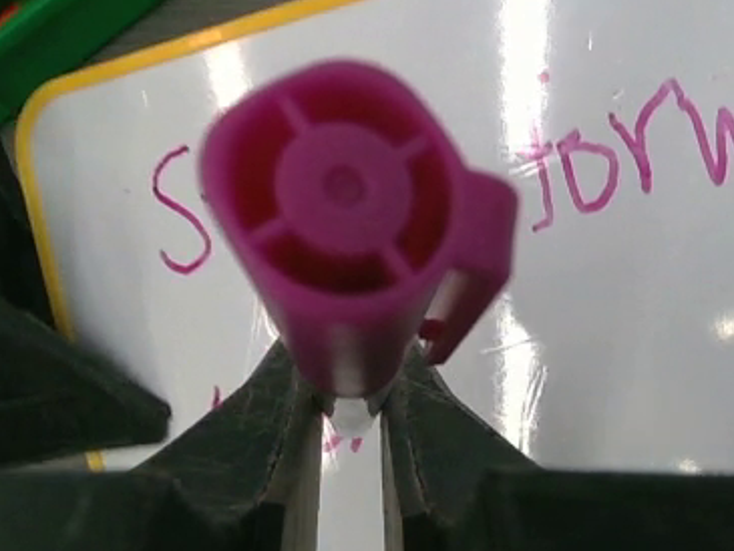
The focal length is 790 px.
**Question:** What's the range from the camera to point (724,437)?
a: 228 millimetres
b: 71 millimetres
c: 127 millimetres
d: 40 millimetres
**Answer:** a

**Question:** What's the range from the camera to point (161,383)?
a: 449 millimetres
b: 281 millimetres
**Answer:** b

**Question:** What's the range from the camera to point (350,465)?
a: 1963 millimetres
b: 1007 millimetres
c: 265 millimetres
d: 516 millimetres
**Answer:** c

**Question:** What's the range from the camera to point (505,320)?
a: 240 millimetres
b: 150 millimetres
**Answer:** a

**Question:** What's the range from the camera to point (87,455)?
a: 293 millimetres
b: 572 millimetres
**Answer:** a

